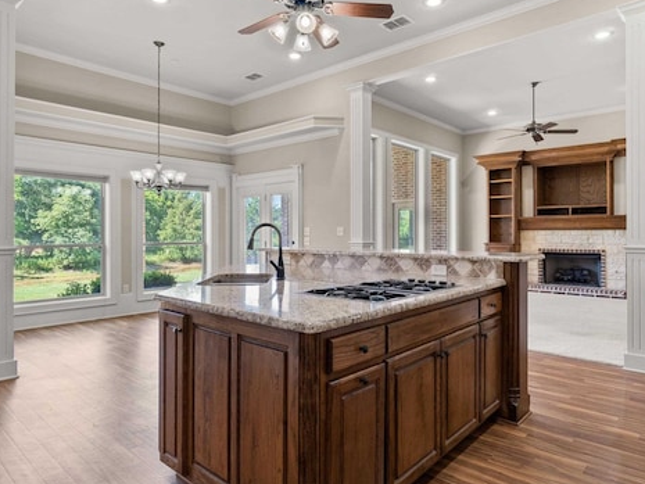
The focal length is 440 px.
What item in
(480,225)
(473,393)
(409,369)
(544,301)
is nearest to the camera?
(409,369)

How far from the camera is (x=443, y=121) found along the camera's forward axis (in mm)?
8714

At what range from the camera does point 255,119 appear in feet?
24.4

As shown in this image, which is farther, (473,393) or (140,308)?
(140,308)

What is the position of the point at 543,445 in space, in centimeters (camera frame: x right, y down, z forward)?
(131, 121, 260)

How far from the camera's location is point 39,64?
5.81 metres

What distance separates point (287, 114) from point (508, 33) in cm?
352

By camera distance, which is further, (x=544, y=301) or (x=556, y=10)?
(x=544, y=301)

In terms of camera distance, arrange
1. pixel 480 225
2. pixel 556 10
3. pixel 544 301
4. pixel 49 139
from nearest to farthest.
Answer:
pixel 556 10
pixel 49 139
pixel 544 301
pixel 480 225

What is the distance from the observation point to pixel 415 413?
211cm

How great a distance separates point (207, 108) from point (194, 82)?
28.7 inches

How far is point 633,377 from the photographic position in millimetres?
3600

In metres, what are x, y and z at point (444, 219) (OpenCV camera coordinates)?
(2.68, -0.49, 9.47)

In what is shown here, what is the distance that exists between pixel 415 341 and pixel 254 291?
0.90 m

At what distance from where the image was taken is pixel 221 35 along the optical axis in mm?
5199

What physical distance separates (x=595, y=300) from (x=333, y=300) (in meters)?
7.19

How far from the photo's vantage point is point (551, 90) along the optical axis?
6.82 meters

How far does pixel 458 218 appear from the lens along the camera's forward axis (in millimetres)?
9501

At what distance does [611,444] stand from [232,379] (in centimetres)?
227

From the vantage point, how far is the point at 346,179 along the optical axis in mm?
6145

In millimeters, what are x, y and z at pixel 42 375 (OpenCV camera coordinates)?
(-2430, 1154, 4060)

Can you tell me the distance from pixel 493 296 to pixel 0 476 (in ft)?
9.52

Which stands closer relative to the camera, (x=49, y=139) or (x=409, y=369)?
(x=409, y=369)
